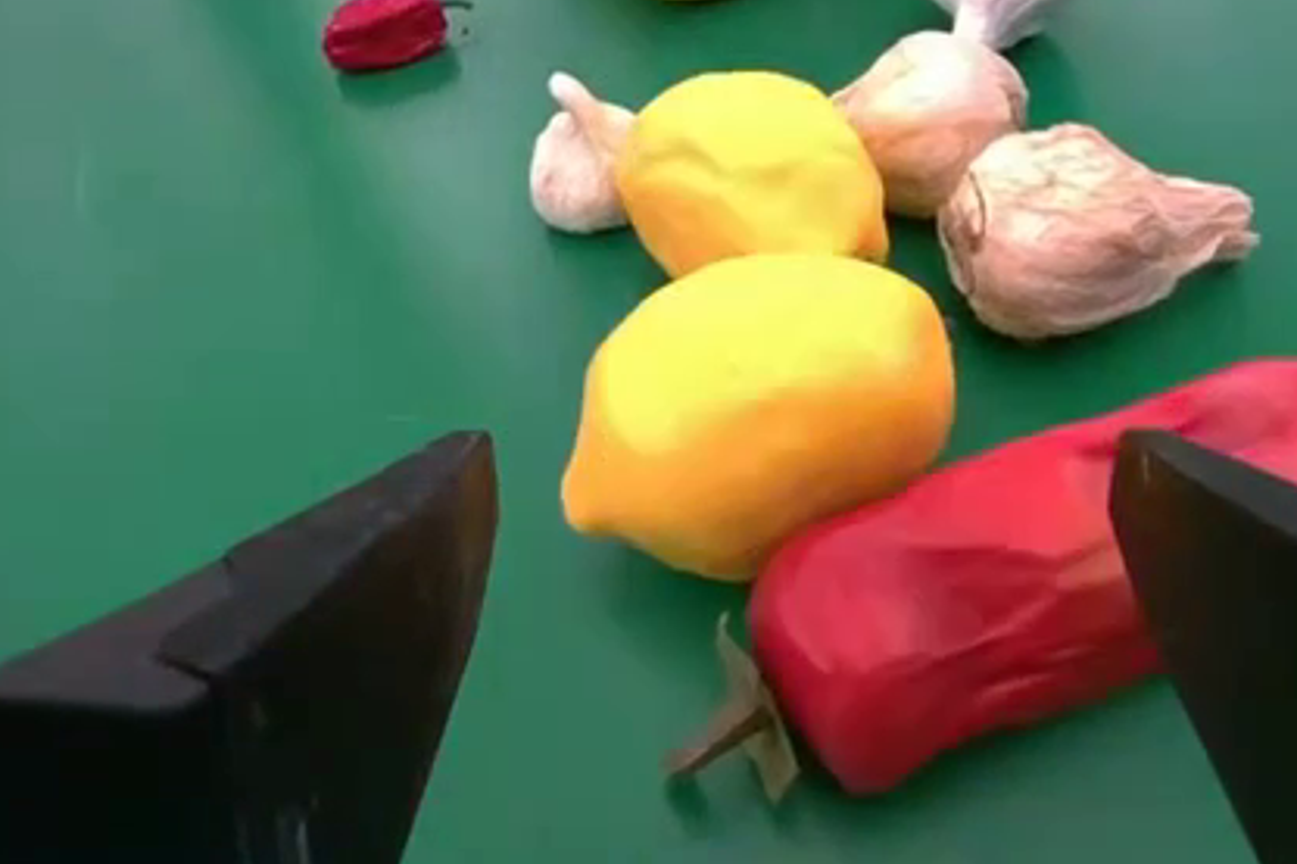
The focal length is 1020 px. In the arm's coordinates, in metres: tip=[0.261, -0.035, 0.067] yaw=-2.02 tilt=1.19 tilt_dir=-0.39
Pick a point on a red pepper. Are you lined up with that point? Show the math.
Red pepper: pixel (1070, 566)
Going straight down, the gripper lands at: (833, 706)
Offset right in the image ≈ 0.036 m
Offset up in the image ≈ 0.016 m
Image right, in the arm's axes = (cos(yaw), sin(yaw)) = (cos(-2.02), sin(-2.02)) = (-0.434, -0.901)
Image up, in the arm's axes = (-sin(yaw), cos(yaw)) = (0.901, -0.434)
Move = offset right × image right + offset up × image up = 0.036 × (-0.434, -0.901) + 0.016 × (0.901, -0.434) = (-0.001, -0.039) m
Target = tip + move = (0.261, -0.035) + (-0.001, -0.039) = (0.260, -0.074) m
Distance to move = √((-0.001)² + (-0.039)²) = 0.039 m
Lined up (within 0.02 m)? 0.039 ≥ 0.02, so no
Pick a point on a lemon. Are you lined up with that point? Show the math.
Lemon: pixel (756, 410)
Going straight down, the gripper lands at: (833, 706)
Offset right in the image ≈ -0.007 m
Offset up in the image ≈ 0.039 m
Image right, in the arm's axes = (cos(yaw), sin(yaw)) = (cos(-2.02), sin(-2.02)) = (-0.434, -0.901)
Image up, in the arm's axes = (-sin(yaw), cos(yaw)) = (0.901, -0.434)
Move = offset right × image right + offset up × image up = -0.007 × (-0.434, -0.901) + 0.039 × (0.901, -0.434) = (0.038, -0.011) m
Target = tip + move = (0.261, -0.035) + (0.038, -0.011) = (0.299, -0.046) m
Distance to move = √(0.038² + (-0.011)²) = 0.040 m
Lined up (within 0.02 m)? 0.040 ≥ 0.02, so no
